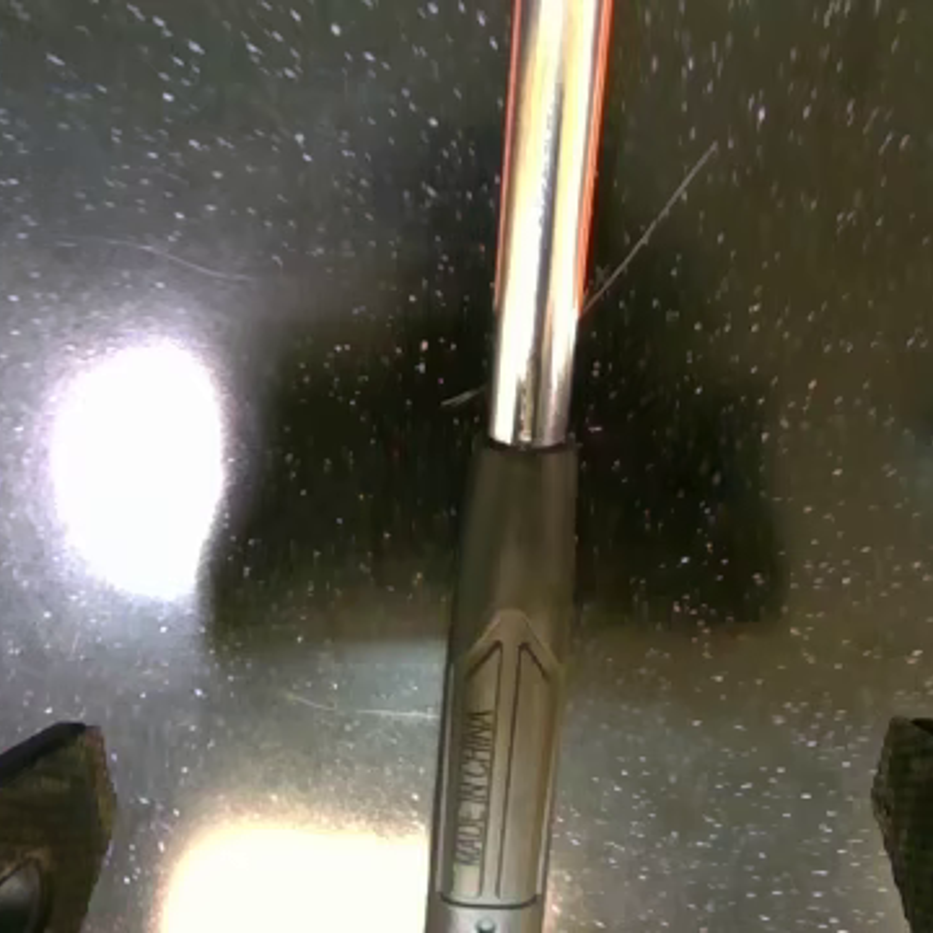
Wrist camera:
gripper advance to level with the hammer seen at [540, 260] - 25 mm
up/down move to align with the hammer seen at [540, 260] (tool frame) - up: 49 mm
